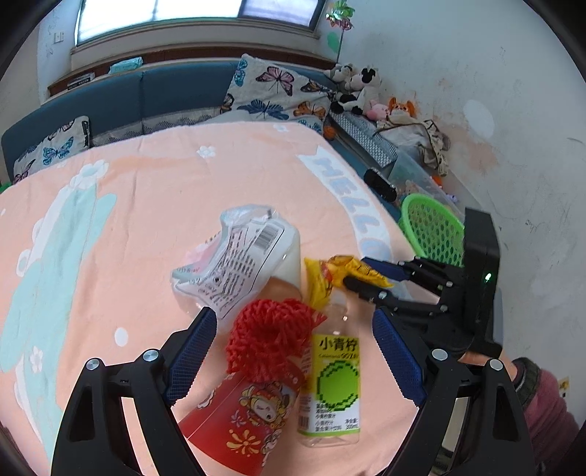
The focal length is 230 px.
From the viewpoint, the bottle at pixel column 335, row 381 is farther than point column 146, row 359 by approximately 10.6 centimetres.
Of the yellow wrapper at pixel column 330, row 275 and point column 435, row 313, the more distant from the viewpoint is the yellow wrapper at pixel column 330, row 275.
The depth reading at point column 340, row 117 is 120.4 centimetres.
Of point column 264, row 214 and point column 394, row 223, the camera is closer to point column 264, row 214.
